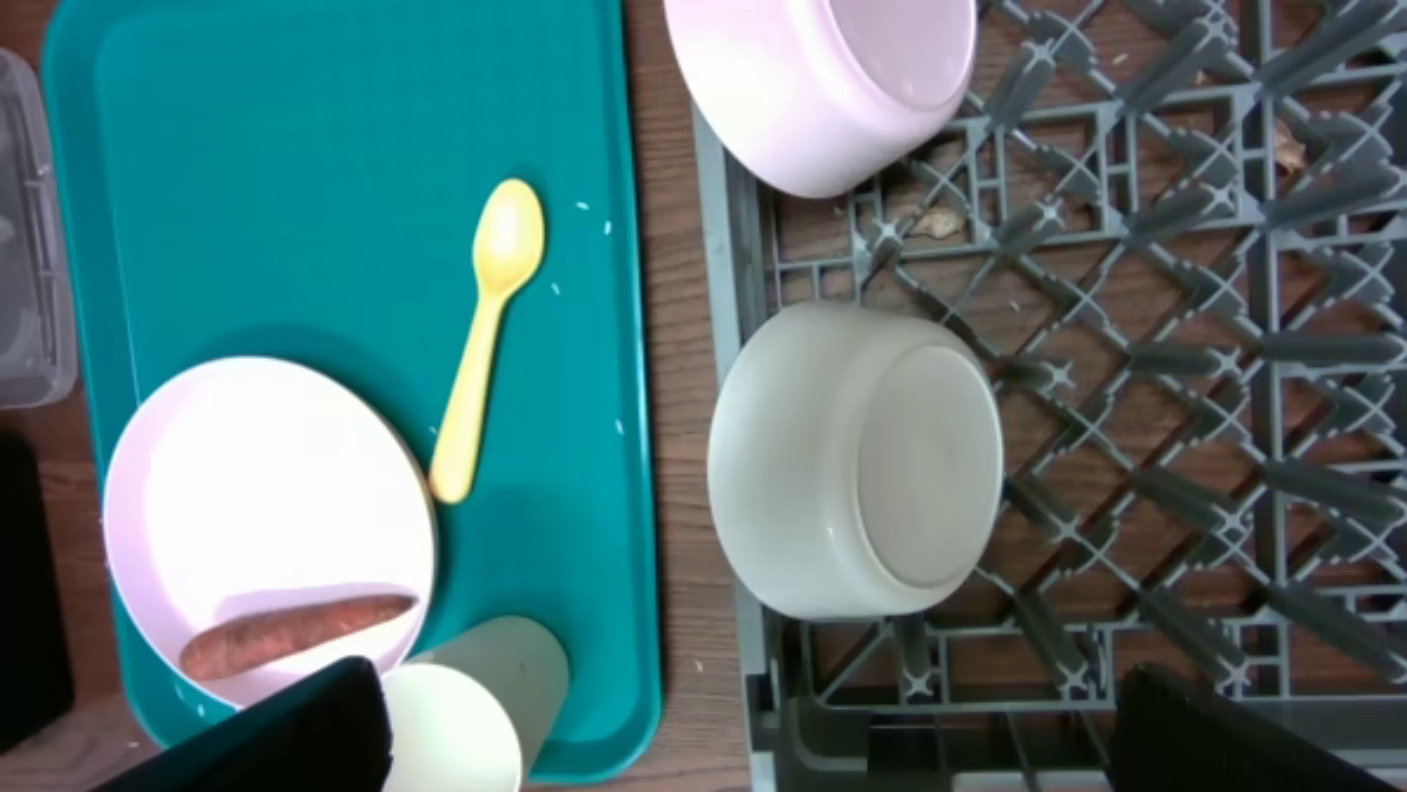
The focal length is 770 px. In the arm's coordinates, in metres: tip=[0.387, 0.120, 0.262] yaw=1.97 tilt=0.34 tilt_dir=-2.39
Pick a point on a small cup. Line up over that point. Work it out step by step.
Small cup: at (856, 449)
Going straight down, the gripper lands at: (805, 487)
Error right in the picture ≈ 0.015 m
Error up in the picture ≈ 0.011 m
Picture right, in the arm's axes = (cos(yaw), sin(yaw)) = (cos(1.97), sin(1.97)) = (-0.389, 0.921)
Picture up, in the arm's axes = (-sin(yaw), cos(yaw)) = (-0.921, -0.389)
Move = error right × picture right + error up × picture up = 0.015 × (-0.389, 0.921) + 0.011 × (-0.921, -0.389) = (-0.016, 0.010) m
New position = tip + move = (0.387, 0.120) + (-0.016, 0.010) = (0.371, 0.130) m
Distance to move = √((-0.016)² + 0.010²) = 0.019 m
Lined up before the move (within 0.02 m)? 0.019 < 0.02, so yes
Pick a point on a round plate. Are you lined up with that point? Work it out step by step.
Round plate: at (269, 517)
Going straight down, the gripper lands at: (805, 487)
Error right in the picture ≈ -0.288 m
Error up in the picture ≈ -0.052 m
Picture right, in the arm's axes = (cos(yaw), sin(yaw)) = (cos(1.97), sin(1.97)) = (-0.389, 0.921)
Picture up, in the arm's axes = (-sin(yaw), cos(yaw)) = (-0.921, -0.389)
Move = error right × picture right + error up × picture up = -0.288 × (-0.389, 0.921) + (-0.052) × (-0.921, -0.389) = (0.160, -0.245) m
New position = tip + move = (0.387, 0.120) + (0.160, -0.245) = (0.547, -0.125) m
Distance to move = √(0.160² + (-0.245)²) = 0.293 m
Lined up (within 0.02 m)? 0.293 ≥ 0.02, so no
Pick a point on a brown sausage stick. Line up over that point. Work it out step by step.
Brown sausage stick: at (260, 637)
Going straight down, the gripper lands at: (805, 487)
Error right in the picture ≈ -0.280 m
Error up in the picture ≈ -0.109 m
Picture right, in the arm's axes = (cos(yaw), sin(yaw)) = (cos(1.97), sin(1.97)) = (-0.389, 0.921)
Picture up, in the arm's axes = (-sin(yaw), cos(yaw)) = (-0.921, -0.389)
Move = error right × picture right + error up × picture up = -0.280 × (-0.389, 0.921) + (-0.109) × (-0.921, -0.389) = (0.209, -0.215) m
New position = tip + move = (0.387, 0.120) + (0.209, -0.215) = (0.596, -0.095) m
Distance to move = √(0.209² + (-0.215)²) = 0.300 m
Lined up before the move (within 0.02 m)? 0.300 ≥ 0.02, so no
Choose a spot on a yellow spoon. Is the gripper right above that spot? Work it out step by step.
Yellow spoon: at (510, 232)
Going straight down, the gripper lands at: (805, 487)
Error right in the picture ≈ -0.145 m
Error up in the picture ≈ 0.091 m
Picture right, in the arm's axes = (cos(yaw), sin(yaw)) = (cos(1.97), sin(1.97)) = (-0.389, 0.921)
Picture up, in the arm's axes = (-sin(yaw), cos(yaw)) = (-0.921, -0.389)
Move = error right × picture right + error up × picture up = -0.145 × (-0.389, 0.921) + 0.091 × (-0.921, -0.389) = (-0.027, -0.169) m
New position = tip + move = (0.387, 0.120) + (-0.027, -0.169) = (0.360, -0.049) m
Distance to move = √((-0.027)² + (-0.169)²) = 0.171 m
Lined up (within 0.02 m)? 0.171 ≥ 0.02, so no
